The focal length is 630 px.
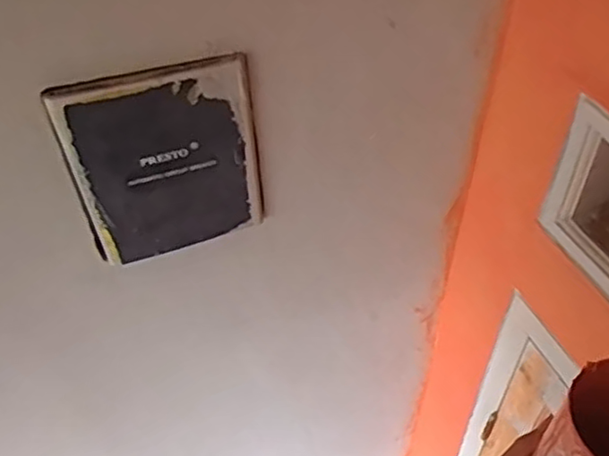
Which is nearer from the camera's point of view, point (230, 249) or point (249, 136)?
point (249, 136)

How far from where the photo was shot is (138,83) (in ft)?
1.58

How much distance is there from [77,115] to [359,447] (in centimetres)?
88.9

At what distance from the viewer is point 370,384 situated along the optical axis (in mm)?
1017

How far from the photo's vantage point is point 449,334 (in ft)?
4.10

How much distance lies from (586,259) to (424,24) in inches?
10.64

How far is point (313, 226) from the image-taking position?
66.9cm

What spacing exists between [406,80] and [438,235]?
253mm

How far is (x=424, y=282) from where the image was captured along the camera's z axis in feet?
2.77

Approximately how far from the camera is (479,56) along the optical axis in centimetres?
60.2

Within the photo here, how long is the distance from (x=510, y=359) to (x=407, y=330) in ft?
0.59

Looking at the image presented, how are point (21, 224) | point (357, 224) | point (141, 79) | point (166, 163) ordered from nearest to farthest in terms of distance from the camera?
point (141, 79), point (166, 163), point (21, 224), point (357, 224)

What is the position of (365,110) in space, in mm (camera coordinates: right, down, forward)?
(58, -110, 592)

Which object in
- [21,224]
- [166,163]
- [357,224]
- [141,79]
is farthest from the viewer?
[357,224]

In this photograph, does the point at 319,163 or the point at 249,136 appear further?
the point at 319,163

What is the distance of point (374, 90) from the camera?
0.58 meters

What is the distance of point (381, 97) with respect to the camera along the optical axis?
589 mm

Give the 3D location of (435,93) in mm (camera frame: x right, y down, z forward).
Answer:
(129, -132, 613)

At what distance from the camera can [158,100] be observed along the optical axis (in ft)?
1.62

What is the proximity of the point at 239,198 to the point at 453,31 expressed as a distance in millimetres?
249

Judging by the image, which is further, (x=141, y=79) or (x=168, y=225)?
(x=168, y=225)

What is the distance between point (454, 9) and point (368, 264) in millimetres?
320

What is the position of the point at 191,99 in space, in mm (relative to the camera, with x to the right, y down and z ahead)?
(-87, -99, 504)
